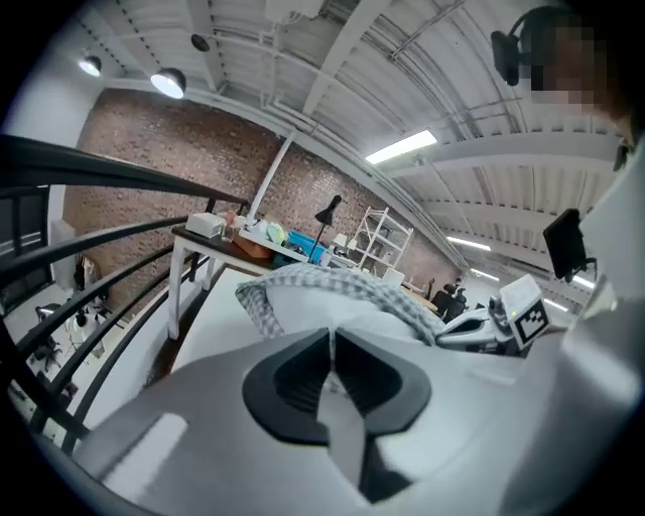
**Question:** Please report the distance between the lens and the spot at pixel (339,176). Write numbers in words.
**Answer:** Two hundred ninety-five centimetres

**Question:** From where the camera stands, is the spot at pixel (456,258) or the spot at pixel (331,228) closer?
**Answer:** The spot at pixel (331,228)

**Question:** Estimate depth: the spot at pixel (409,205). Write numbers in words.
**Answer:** Three hundred thirty-eight centimetres

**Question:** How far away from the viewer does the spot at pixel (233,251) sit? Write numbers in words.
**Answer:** Sixty-nine centimetres

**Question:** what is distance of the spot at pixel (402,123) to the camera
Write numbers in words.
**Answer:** One hundred sixty-six centimetres

